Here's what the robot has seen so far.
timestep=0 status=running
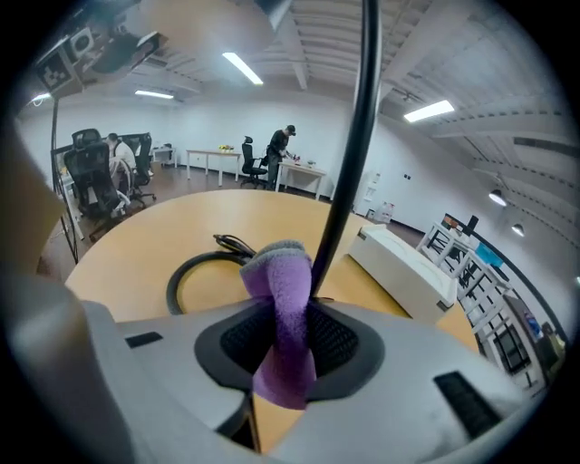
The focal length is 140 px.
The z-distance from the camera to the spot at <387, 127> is 7.9 ft.
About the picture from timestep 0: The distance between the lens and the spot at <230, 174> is 12.8 ft.
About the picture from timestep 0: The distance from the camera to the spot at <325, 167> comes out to 10.6 ft.
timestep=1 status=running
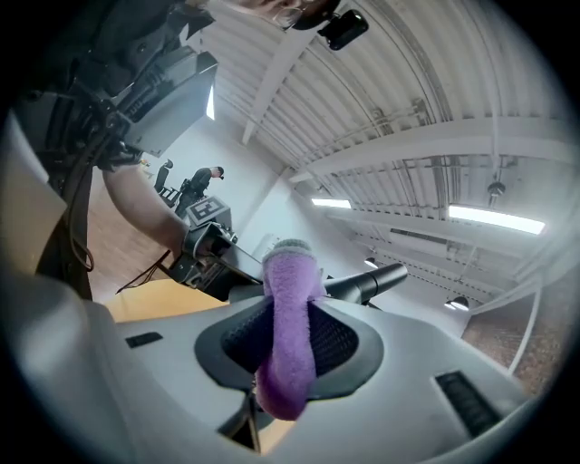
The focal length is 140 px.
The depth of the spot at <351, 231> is 17.0 ft.
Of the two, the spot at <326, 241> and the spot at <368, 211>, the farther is the spot at <326, 241>.
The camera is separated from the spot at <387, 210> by 9.1 ft.
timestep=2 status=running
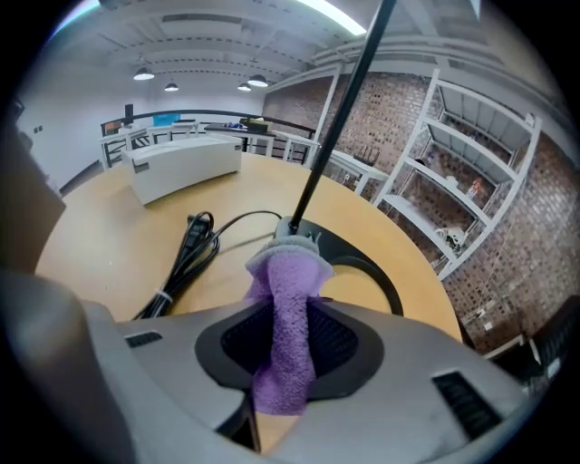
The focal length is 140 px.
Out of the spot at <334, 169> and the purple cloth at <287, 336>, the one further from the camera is the spot at <334, 169>.
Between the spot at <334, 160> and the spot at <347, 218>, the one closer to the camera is the spot at <347, 218>.
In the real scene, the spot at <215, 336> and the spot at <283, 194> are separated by 0.9 ft, point to point.
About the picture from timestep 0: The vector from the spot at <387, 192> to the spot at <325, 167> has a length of 5.8 ft.
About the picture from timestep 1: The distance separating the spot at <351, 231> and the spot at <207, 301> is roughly 17.9 ft.
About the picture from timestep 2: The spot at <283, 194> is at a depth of 0.9 ft.
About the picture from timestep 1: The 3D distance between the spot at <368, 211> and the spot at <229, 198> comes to 12.0 ft.
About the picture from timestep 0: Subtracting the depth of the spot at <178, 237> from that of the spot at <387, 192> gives 9.1 ft.
